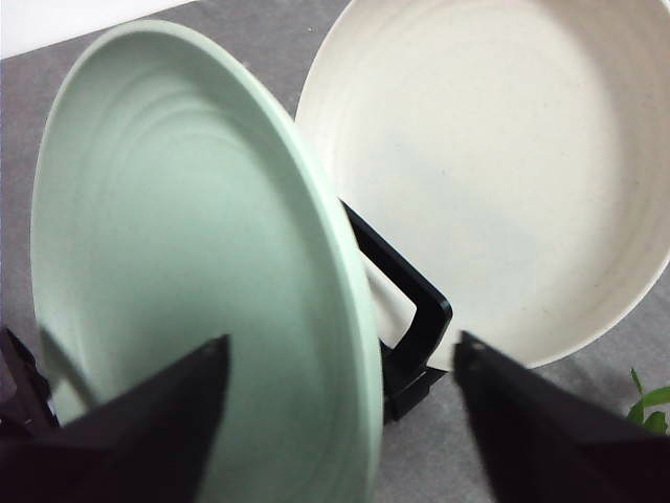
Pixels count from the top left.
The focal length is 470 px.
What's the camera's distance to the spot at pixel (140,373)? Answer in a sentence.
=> From the viewpoint of this photo, the spot at pixel (140,373) is 197 mm away.
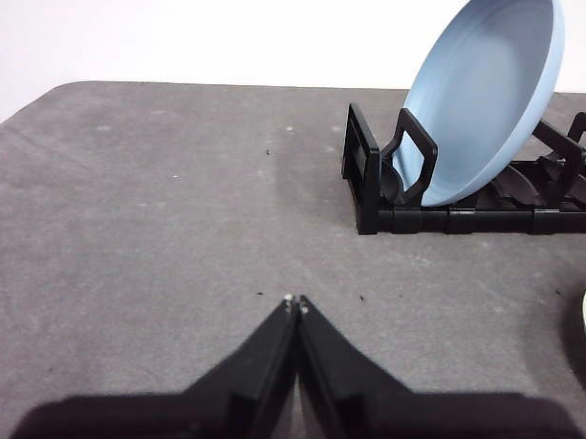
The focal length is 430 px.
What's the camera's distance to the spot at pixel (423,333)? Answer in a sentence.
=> From the viewpoint of this photo, the spot at pixel (423,333) is 282 mm away.
